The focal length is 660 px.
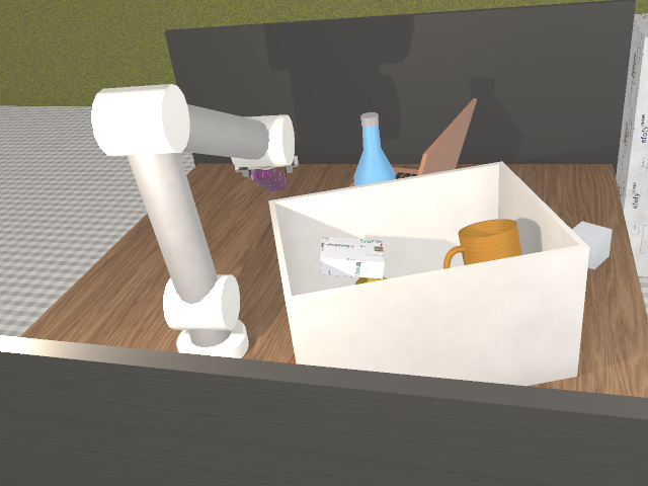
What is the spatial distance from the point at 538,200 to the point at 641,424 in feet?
1.984

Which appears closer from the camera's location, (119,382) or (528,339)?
(119,382)

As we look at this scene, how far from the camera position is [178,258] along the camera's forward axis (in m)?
0.970

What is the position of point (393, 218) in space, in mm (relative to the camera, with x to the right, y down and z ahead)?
(119, -42, 1130)

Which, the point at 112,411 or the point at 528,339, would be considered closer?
the point at 112,411

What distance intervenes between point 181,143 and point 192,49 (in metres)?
0.907

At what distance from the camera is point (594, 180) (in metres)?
1.498

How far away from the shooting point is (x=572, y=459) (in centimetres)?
44.6

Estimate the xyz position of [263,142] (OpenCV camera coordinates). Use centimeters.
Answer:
(-10.2, -17.0, 111.1)

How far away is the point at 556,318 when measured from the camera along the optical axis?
908 mm

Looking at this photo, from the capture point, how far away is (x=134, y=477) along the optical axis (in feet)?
1.961

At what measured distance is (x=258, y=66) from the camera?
5.482 ft

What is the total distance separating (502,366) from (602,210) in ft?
1.974

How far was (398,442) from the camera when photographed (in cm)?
48.3

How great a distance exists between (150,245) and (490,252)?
81.7cm

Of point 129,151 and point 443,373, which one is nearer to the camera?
point 129,151

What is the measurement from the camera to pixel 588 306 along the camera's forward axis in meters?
1.107
